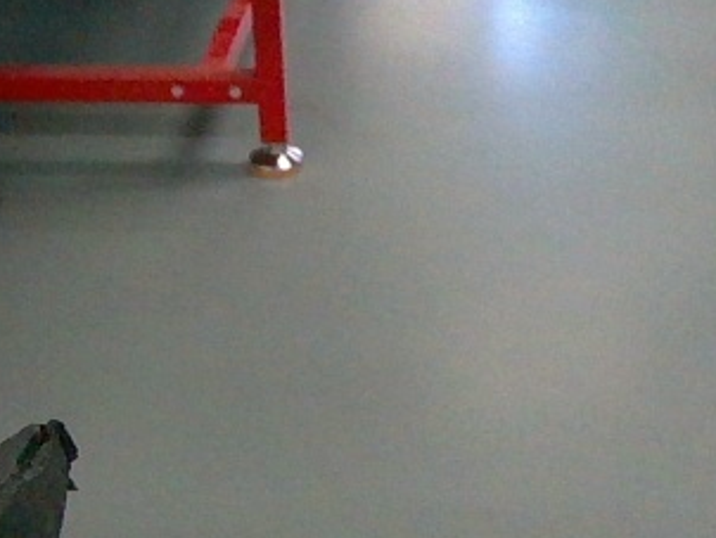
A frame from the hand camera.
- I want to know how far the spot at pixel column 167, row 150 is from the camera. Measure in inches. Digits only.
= 56.9
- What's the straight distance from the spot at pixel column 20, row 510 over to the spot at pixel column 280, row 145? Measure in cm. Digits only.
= 130.2
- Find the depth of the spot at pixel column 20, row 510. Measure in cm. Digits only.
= 9.2
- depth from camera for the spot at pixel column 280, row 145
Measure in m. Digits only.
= 1.376
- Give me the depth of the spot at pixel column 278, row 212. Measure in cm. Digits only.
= 128.9
